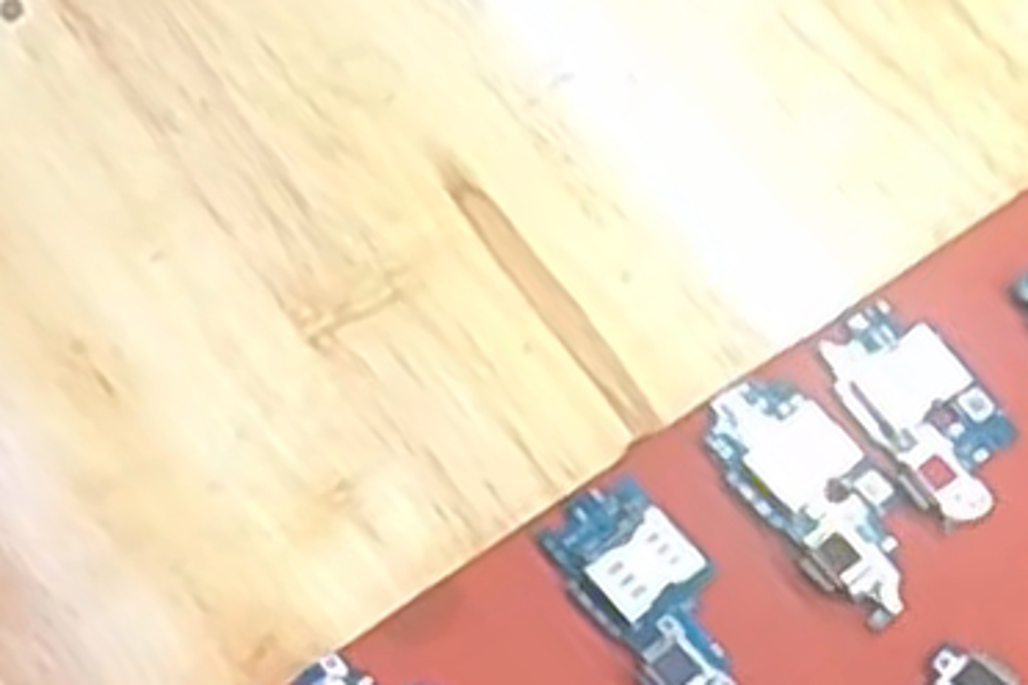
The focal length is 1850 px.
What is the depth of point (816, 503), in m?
0.287
